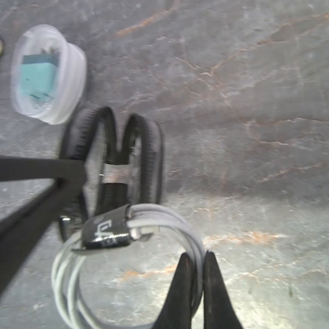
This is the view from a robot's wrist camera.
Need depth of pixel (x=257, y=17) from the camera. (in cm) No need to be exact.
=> Roughly 18 cm
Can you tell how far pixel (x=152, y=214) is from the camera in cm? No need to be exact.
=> Roughly 10 cm
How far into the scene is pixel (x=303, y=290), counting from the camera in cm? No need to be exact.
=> Roughly 14 cm
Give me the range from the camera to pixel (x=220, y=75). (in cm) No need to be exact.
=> Roughly 19 cm
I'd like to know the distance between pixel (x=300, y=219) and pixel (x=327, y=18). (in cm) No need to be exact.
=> Roughly 18 cm
